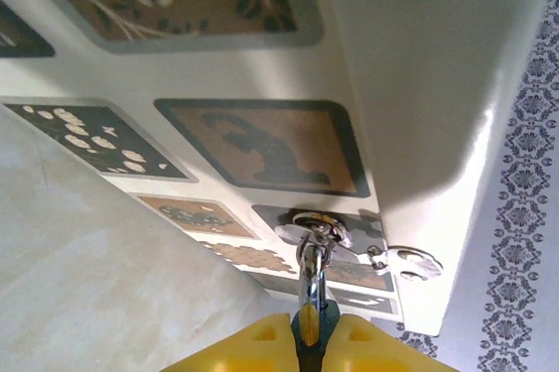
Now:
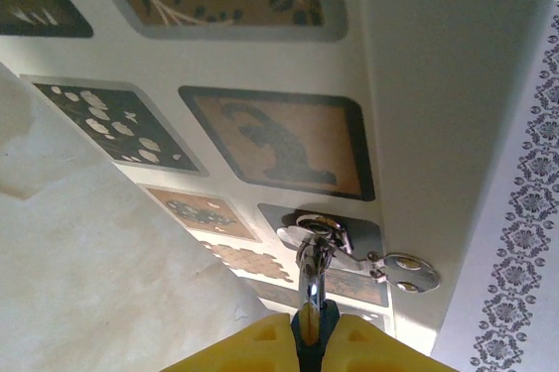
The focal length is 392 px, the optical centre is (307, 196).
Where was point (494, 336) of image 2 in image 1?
[502, 317]
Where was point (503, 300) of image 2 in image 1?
[506, 279]
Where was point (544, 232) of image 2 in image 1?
[539, 207]
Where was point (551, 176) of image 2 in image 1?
[539, 150]
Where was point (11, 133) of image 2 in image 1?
out of view
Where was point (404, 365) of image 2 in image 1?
on the gripper
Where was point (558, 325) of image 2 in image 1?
out of view
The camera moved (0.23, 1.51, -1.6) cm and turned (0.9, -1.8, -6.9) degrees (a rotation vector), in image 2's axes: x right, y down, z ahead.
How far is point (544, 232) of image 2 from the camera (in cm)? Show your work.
In image 1: (539, 207)
Lens distortion: small
Corrected for the turn = (539, 207) rotated by (-0.9, 1.8, 6.9) degrees = (553, 243)
Shift in y = 243 - 232 = 11 px
Pixels from centre = 243 - 196 = 47 px
Depth = (focal length × move down - pixels from centre × move ahead) / shift = (392 × 1.51 - 47 × (-1.6)) / 11 = (591.92 - (-75.2)) / 11 = 667.12 / 11 = 60.6 cm
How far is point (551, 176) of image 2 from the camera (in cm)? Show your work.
In image 1: (539, 150)
Lens distortion: small
Corrected for the turn = (539, 150) rotated by (-0.9, 1.8, 6.9) degrees = (559, 185)
Shift in y = 185 - 176 = 9 px, too small to triangulate
Estimated depth ≈ 61.2 cm
